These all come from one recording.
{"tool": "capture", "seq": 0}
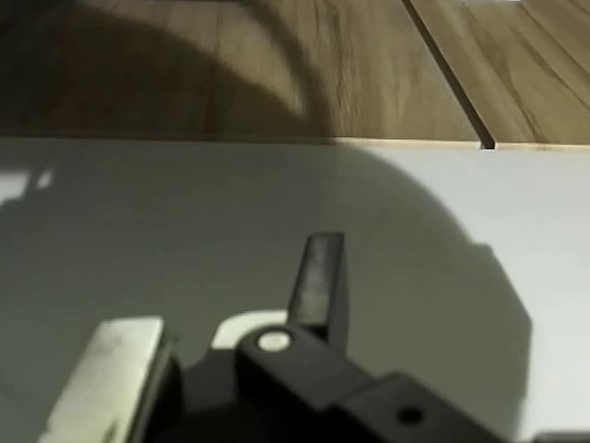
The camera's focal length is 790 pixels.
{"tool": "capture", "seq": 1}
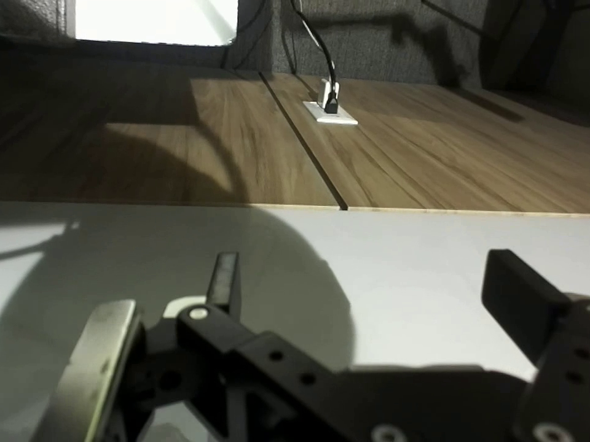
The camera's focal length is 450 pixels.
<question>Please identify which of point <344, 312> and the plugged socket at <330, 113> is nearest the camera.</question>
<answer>Point <344, 312>.</answer>
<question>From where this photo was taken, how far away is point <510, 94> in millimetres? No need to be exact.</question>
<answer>1343 millimeters.</answer>
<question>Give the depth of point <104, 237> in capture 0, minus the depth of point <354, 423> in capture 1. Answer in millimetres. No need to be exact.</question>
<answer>348 millimeters.</answer>
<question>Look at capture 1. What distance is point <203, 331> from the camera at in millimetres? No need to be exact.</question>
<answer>106 millimeters.</answer>
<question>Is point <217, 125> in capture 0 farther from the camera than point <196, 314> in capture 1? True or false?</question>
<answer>True.</answer>
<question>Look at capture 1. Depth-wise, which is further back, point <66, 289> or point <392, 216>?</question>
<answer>Point <392, 216>.</answer>
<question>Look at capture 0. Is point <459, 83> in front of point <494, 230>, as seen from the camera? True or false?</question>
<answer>False.</answer>
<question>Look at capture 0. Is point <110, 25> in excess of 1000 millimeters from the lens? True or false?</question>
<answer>False.</answer>
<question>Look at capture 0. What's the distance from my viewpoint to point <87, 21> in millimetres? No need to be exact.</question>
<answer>693 millimeters.</answer>
